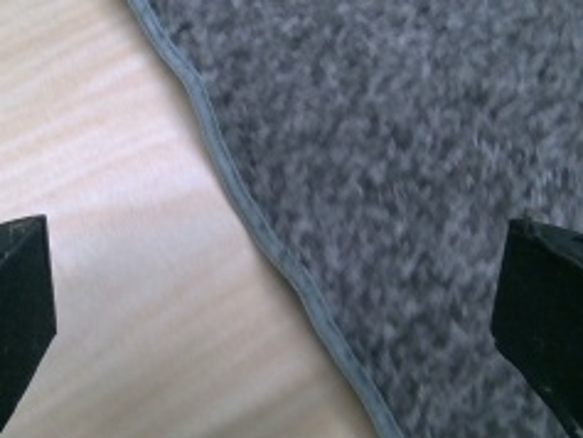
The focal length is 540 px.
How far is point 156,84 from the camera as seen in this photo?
15.7 centimetres

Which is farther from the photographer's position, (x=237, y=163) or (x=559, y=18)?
(x=559, y=18)

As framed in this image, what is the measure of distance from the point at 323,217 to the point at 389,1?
0.276ft

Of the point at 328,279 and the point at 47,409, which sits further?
the point at 328,279

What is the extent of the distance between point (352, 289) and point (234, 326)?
0.032 metres

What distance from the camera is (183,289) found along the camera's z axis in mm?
135

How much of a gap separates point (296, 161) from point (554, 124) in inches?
3.15

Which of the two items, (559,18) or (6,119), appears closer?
(6,119)

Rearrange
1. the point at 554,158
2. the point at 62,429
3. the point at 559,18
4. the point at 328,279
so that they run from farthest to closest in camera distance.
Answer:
the point at 559,18, the point at 554,158, the point at 328,279, the point at 62,429

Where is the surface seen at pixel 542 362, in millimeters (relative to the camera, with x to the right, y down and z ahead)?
(39, 23, 90)

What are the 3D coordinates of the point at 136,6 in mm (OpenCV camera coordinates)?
(-50, -69, 166)

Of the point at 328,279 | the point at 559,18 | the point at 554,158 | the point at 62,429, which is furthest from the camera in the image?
the point at 559,18

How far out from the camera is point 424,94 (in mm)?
169

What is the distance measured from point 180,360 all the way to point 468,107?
0.113 meters

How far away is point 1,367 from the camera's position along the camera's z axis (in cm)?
7.2

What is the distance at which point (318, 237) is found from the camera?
0.146m

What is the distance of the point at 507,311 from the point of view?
0.097 metres

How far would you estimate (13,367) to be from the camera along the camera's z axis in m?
0.075

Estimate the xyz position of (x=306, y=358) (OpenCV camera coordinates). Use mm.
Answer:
(3, 34, 134)

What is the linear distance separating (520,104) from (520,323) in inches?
3.89

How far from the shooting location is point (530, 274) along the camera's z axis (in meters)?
0.092

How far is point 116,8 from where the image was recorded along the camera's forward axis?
6.52 inches
